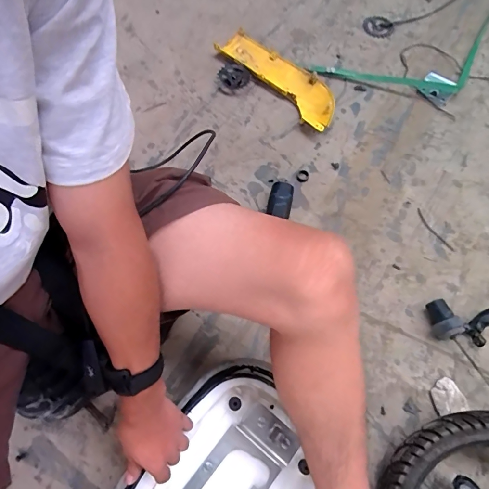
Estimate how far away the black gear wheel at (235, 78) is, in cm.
90.9
